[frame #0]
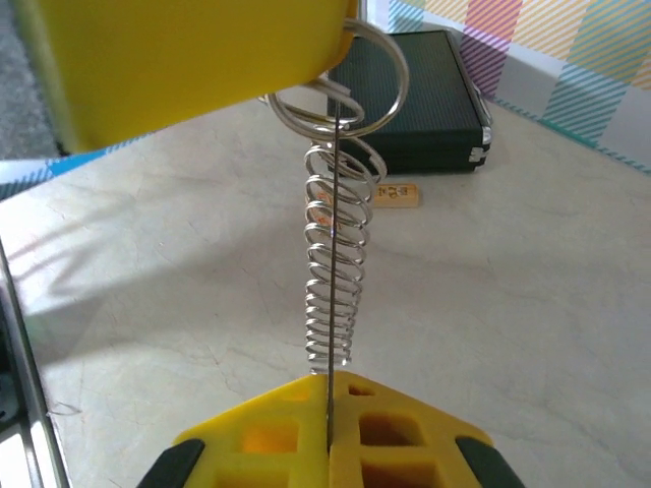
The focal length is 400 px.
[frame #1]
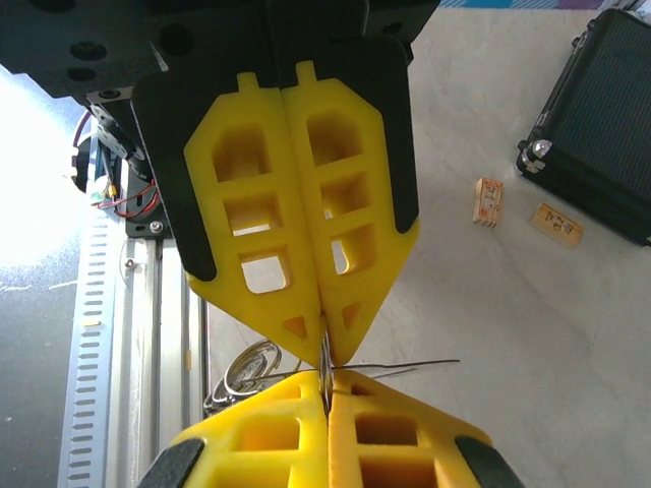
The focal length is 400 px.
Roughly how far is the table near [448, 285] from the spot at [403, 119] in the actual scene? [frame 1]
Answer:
Approx. 42.0 cm
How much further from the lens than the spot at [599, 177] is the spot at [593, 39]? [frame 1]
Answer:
Approx. 7.8 cm
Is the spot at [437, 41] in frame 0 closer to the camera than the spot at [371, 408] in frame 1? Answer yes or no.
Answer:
No
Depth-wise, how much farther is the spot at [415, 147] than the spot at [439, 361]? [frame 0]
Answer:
Approx. 12.2 cm
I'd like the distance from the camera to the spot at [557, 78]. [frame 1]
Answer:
Approx. 59.7 cm
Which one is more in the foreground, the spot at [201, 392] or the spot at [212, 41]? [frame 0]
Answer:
The spot at [212, 41]
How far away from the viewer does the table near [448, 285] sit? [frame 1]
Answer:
Approx. 47.3 cm
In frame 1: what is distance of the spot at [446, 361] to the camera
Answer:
Approx. 44.4 cm
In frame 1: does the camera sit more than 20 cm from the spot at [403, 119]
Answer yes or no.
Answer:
No
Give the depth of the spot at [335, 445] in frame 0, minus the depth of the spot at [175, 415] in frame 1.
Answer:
-33.6 cm
